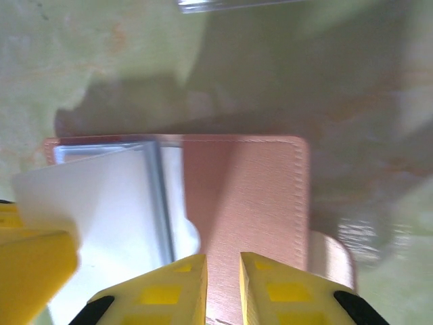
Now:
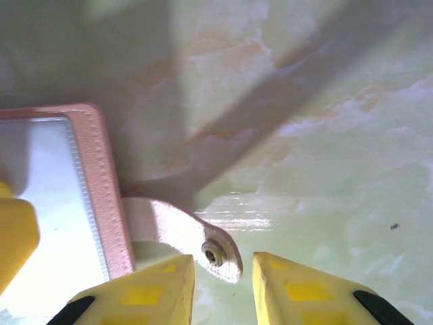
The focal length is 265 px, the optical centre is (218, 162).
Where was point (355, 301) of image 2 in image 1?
on the gripper
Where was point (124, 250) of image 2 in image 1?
hidden
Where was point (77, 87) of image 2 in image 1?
[268, 121]
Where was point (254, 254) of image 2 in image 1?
on the gripper
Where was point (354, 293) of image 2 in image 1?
on the gripper
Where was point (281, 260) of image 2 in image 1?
on the gripper
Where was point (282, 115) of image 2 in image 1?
out of view
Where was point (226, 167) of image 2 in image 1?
[417, 206]
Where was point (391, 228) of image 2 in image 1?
out of view
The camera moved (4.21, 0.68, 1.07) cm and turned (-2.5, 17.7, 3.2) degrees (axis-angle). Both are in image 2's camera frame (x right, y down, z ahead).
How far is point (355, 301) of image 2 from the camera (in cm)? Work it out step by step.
Same point in image 1: it moves with the camera, so can't triangulate
Estimated depth ≈ 5.9 cm
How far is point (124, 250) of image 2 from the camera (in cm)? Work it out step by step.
Same point in image 1: hidden, so can't triangulate
Estimated depth ≈ 11.5 cm
